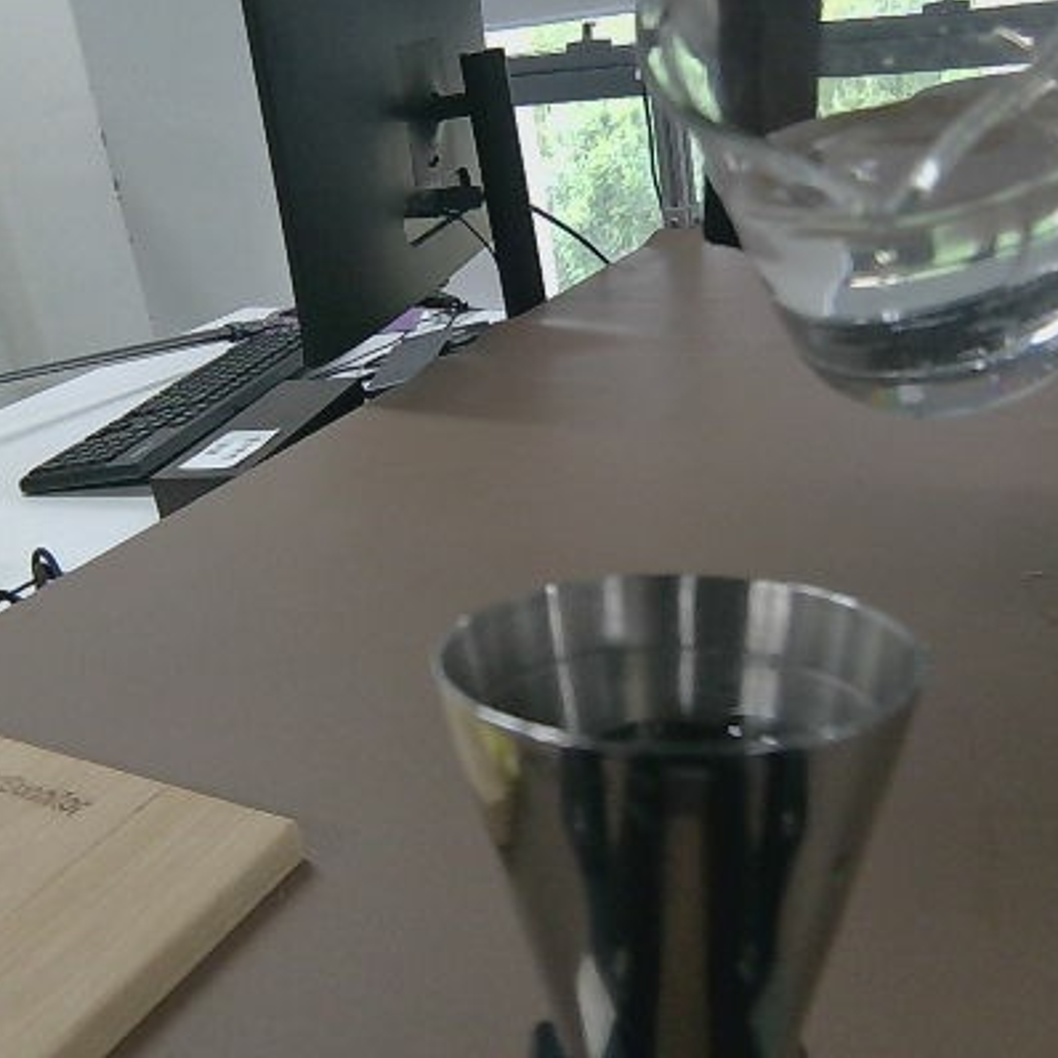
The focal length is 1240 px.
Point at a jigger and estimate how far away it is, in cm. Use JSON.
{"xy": [676, 905], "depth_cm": 9.9}
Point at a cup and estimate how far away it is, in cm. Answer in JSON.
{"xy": [913, 213], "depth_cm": 12.7}
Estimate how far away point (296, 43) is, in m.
0.896
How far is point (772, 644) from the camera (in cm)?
13.3
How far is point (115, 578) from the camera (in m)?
0.695
